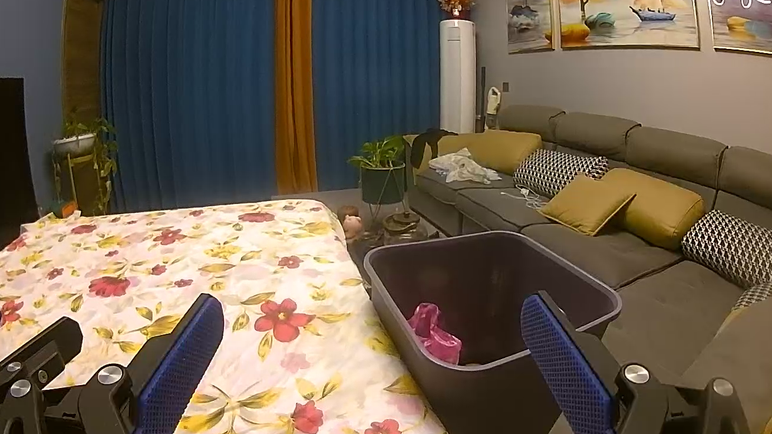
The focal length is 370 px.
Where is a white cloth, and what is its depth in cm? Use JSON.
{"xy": [232, 285], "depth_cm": 45.7}
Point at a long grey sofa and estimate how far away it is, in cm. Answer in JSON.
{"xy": [678, 154], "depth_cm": 139.5}
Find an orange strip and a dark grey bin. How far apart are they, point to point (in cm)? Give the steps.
Orange strip: at (294, 66), depth: about 305.3 cm
Dark grey bin: at (497, 279), depth: about 49.3 cm
Difference across the image: about 155.2 cm
Depth difference = 305.3 - 49.3 = 256.0 cm
Distance = sqrt(difference across the image^2 + depth difference^2) = sqrt(155.2^2 + 256.0^2) = 299.4 cm
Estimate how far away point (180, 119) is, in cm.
283.7
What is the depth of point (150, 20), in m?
2.531
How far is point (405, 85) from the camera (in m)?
3.375
